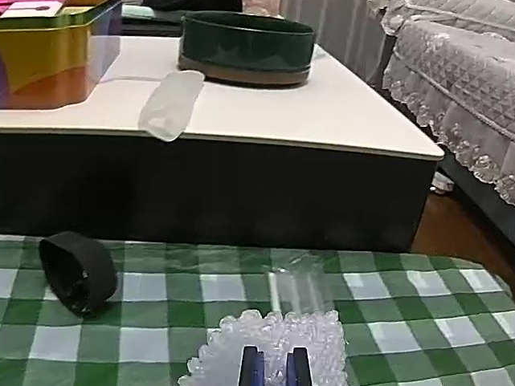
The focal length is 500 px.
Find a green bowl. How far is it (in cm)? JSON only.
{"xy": [229, 46], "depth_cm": 44.9}
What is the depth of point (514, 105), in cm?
102.1
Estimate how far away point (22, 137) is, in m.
0.33
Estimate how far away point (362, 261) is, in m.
0.42
